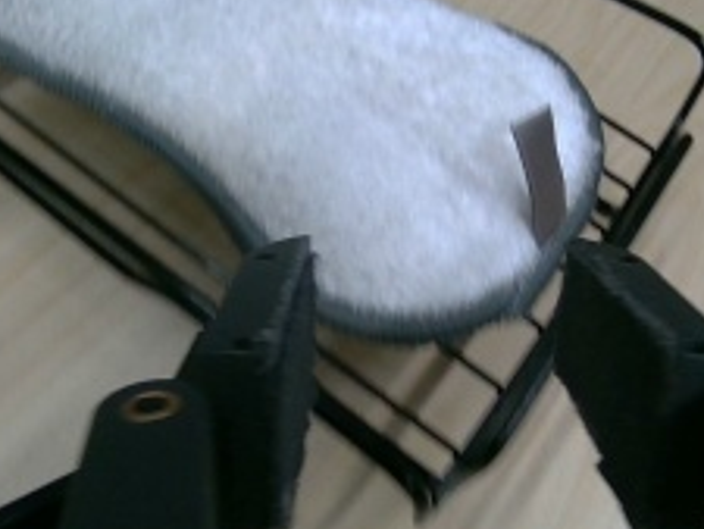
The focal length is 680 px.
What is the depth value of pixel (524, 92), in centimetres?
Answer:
Approximately 15.9 centimetres
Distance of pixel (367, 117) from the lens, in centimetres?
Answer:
Approximately 15.5 centimetres
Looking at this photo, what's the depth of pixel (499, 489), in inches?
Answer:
Approximately 6.7 inches
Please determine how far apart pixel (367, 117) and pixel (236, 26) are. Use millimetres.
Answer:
Approximately 40 millimetres
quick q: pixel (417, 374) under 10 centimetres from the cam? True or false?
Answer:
False
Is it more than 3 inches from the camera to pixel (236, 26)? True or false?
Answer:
True
